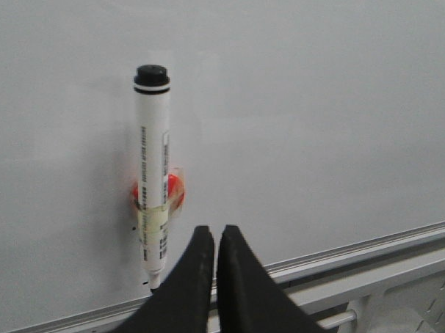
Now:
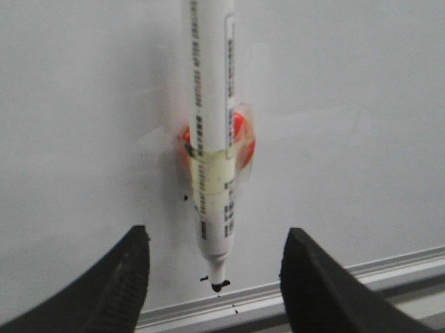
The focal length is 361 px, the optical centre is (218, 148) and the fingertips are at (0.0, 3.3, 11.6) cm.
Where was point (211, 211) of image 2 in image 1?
[150, 243]
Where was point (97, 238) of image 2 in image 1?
[68, 262]
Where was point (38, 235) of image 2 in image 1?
[26, 265]
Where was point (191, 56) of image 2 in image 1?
[140, 154]
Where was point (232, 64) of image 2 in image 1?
[167, 157]
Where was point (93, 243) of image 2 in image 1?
[65, 265]
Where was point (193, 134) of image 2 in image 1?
[140, 196]
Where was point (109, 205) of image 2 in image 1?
[78, 240]
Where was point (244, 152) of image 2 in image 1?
[176, 201]
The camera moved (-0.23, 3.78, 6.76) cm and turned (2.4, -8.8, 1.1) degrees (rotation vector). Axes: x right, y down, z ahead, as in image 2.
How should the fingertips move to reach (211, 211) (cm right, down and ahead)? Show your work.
Same point in image 1: (150, 243)
Lens distortion: small
Without the rotation = (150, 243) rotated by (-2.4, 8.8, -1.1) degrees = (208, 258)
Shift in y = 258 − 211 = 47 px
Pixels from centre = 258 − 148 = 110 px
Depth = (focal length × move down − pixels from centre × move ahead) / shift = (361 × 3.78 − 110 × 6.76) / 47 = (1364.58 − 743.6) / 47 = 620.98 / 47 = 13.2 cm
Right of the camera = (x − centre x) × depth / focal length = (211 − 218) × 13.2 / 361 = -0.3 cm
Down from the camera = (y − centre y) × depth / focal length = (211 − 148) × 13.2 / 361 = 2.3 cm
Offset = (right, down, depth) − fingertips = (-0.3, 2.3, 13.2) − (0.0, 3.3, 11.6) = (-0.3, -1.0, 1.6) cm
Between the fingers? no
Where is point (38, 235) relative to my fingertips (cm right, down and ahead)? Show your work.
Same point in image 1: (26, 265)
Lens distortion: small
Without the rotation = (26, 265) rotated by (-2.4, 8.8, -1.1) degrees = (92, 277)
Shift in x = 92 − 38 = 54 px
Pixels from centre = 92 − 218 = -126 px
Depth = (focal length × move right − pixels from centre × move ahead) / shift = (361 × (-0.23) − (-126) × 6.76) / 54 = (-83.03 − (-851.76)) / 54 = 768.73 / 54 = 14.2 cm
Right of the camera = (x − centre x) × depth / focal length = (38 − 218) × 14.2 / 361 = -7.1 cm
Down from the camera = (y − centre y) × depth / focal length = (235 − 148) × 14.2 / 361 = 3.4 cm
Offset = (right, down, depth) − fingertips = (-7.1, 3.4, 14.2) − (0.0, 3.3, 11.6) = (-7.1, 0.1, 2.6) cm
Between the fingers? no
